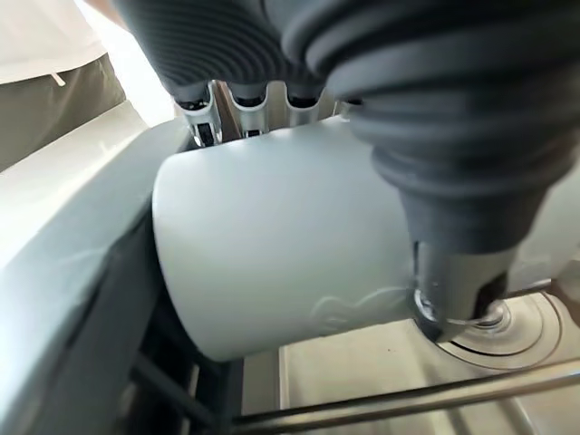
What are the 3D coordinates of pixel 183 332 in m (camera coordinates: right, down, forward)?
(-0.035, 0.031, 0.089)

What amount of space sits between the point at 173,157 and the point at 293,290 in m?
0.058

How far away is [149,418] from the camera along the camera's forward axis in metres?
0.072

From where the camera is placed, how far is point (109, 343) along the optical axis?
0.061 m

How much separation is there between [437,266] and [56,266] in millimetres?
94

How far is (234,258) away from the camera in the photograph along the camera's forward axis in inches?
3.18

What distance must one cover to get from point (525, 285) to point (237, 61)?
108 mm

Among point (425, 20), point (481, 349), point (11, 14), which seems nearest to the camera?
point (425, 20)

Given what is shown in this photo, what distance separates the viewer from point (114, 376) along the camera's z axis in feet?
0.202

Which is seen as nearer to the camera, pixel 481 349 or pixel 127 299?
pixel 127 299

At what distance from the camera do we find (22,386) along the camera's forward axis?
44 mm

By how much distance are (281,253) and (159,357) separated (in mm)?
44

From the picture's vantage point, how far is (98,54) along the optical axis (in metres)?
0.583

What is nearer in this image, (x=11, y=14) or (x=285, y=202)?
(x=285, y=202)

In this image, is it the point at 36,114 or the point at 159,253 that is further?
the point at 36,114

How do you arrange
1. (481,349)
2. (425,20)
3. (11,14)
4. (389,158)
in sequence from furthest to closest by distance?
1. (11,14)
2. (481,349)
3. (389,158)
4. (425,20)

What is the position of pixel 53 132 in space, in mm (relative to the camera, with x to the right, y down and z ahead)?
(-418, -175, 493)

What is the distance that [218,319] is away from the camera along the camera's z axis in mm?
83

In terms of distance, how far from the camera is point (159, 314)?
80 millimetres

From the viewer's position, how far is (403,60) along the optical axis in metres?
0.047

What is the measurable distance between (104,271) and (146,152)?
0.078 metres

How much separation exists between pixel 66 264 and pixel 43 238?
0.067 feet

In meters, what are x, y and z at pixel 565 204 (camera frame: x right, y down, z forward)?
(0.079, -0.008, 0.081)
